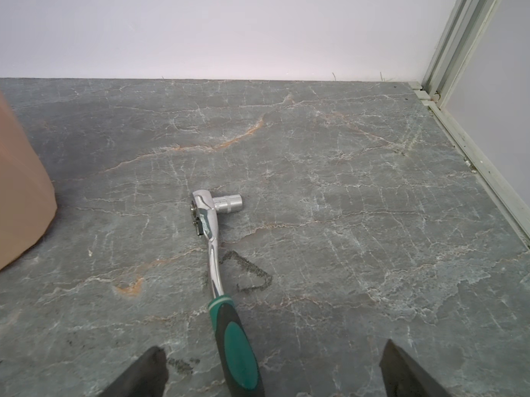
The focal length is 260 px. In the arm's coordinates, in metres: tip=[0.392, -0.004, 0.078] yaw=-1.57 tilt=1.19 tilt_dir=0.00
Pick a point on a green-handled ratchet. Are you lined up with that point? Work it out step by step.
Green-handled ratchet: pixel (216, 248)
Spot straight below the gripper: (271, 393)
Error right in the picture: about -0.038 m
Error up in the picture: about 0.079 m
Picture right, in the arm's axes = (cos(yaw), sin(yaw)) = (cos(-1.57), sin(-1.57)) = (0.001, -1.000)
Picture up, in the arm's axes = (-sin(yaw), cos(yaw)) = (1.000, 0.001)
Move = error right * picture right + error up * picture up = -0.038 * (0.001, -1.000) + 0.079 * (1.000, 0.001) = (0.079, 0.038) m
Target = tip + move = (0.392, -0.004) + (0.079, 0.038) = (0.471, 0.034) m
Length of the move = sqrt(0.079^2 + 0.038^2) = 0.088 m
Lined up (within 0.02 m)? 0.088 >= 0.02, so no
